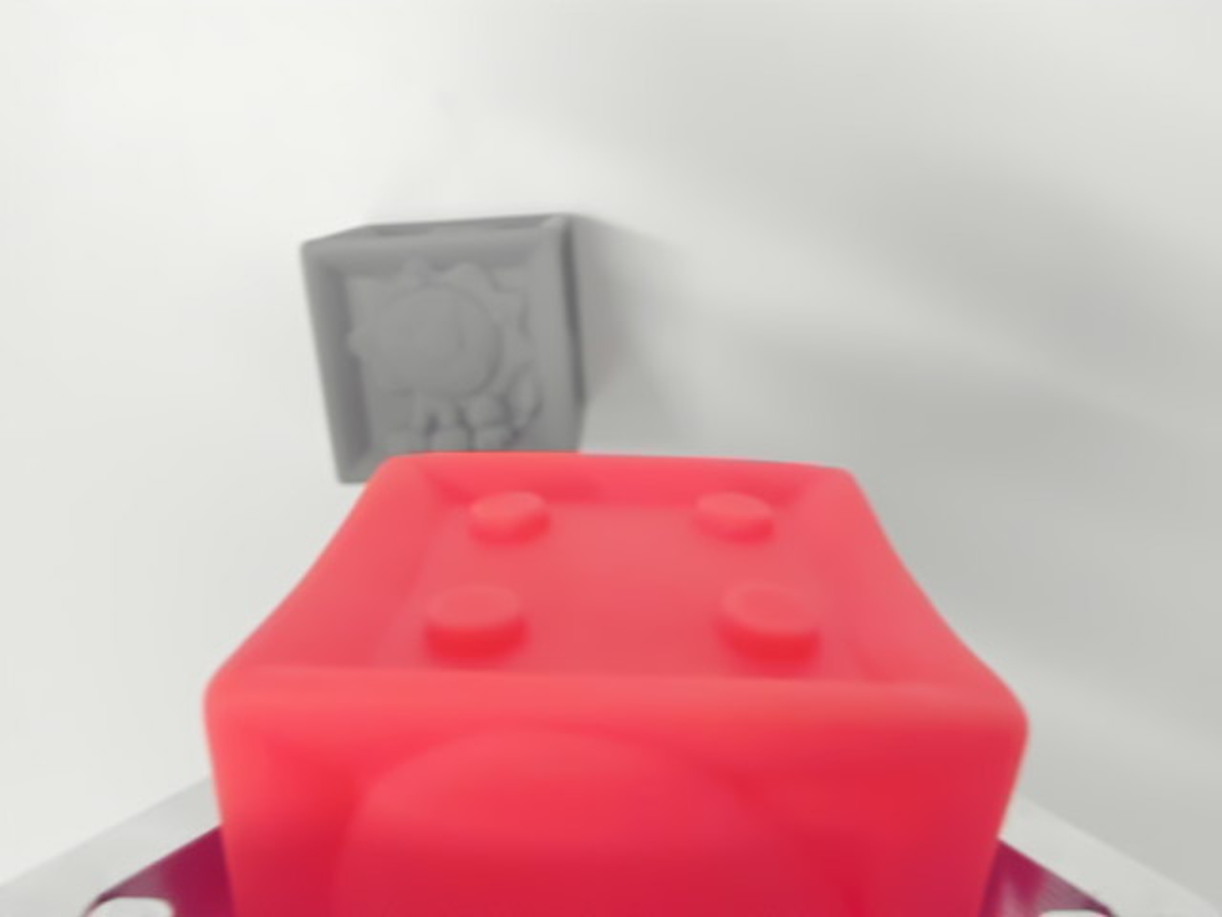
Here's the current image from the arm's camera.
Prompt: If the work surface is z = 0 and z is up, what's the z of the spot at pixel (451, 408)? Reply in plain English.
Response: Its height is 0.052 meters.

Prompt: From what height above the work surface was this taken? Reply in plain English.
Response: The camera is at 0.264 meters.

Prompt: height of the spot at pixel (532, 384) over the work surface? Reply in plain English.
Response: It's 0.051 meters up.

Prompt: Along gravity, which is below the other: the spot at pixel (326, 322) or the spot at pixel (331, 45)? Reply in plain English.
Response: The spot at pixel (331, 45) is lower.

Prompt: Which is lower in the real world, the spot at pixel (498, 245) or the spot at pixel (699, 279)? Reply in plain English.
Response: The spot at pixel (699, 279) is lower.

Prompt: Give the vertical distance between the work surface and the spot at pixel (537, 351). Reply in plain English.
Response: It's 0.051 meters up.

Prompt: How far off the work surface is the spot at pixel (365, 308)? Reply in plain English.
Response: It's 0.051 meters up.

